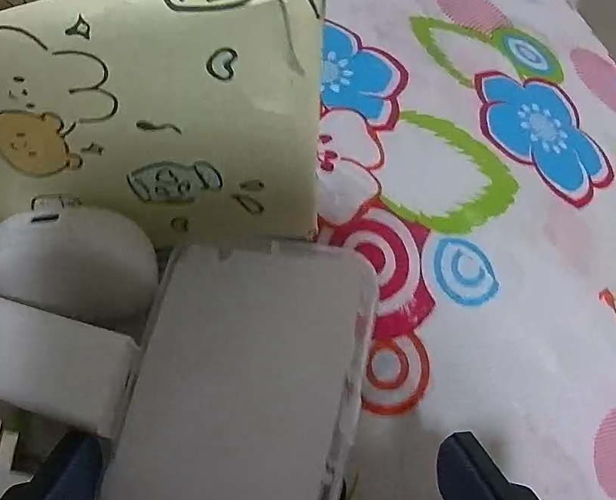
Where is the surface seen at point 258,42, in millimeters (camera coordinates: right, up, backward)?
(-8, 39, -80)

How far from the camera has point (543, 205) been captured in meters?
0.184

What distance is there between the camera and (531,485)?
5.12 inches

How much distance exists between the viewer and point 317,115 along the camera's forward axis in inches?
4.02

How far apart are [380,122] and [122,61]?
13.1 centimetres

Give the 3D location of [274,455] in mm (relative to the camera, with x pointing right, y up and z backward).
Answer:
(-7, -45, -96)

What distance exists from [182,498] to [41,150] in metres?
0.087

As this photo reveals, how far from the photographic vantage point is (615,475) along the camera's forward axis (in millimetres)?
134

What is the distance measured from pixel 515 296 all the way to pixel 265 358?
10.4 cm

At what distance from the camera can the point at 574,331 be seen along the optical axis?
158mm

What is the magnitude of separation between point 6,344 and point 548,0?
1.281ft

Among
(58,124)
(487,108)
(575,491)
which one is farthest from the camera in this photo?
(487,108)

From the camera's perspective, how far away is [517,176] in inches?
7.43

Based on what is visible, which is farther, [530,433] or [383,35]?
[383,35]

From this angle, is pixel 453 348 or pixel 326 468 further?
pixel 453 348

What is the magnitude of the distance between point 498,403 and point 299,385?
0.080m

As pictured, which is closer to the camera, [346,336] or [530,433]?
[346,336]

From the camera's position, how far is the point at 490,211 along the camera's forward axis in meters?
0.177

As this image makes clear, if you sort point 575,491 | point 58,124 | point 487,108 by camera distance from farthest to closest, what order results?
point 487,108
point 575,491
point 58,124

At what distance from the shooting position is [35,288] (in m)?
0.108

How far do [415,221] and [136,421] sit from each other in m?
0.119

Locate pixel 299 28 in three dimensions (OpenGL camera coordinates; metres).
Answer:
(-0.001, 0.042, -0.080)

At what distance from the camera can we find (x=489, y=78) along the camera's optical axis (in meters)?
0.218
